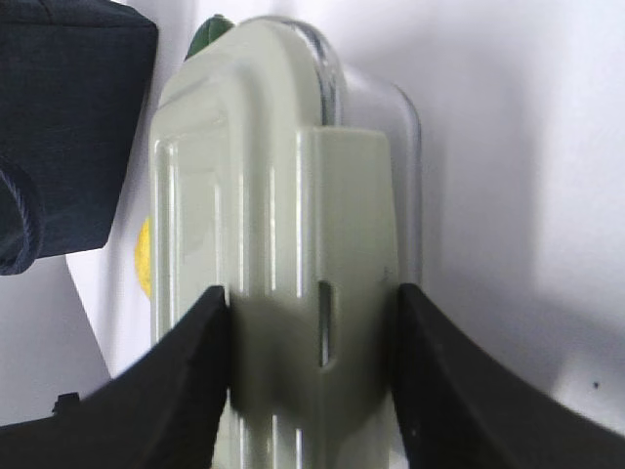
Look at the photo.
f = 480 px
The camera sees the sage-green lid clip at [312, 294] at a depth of 9 cm.
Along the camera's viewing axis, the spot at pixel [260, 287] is 10 cm out.
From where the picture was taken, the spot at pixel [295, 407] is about 9 cm away.
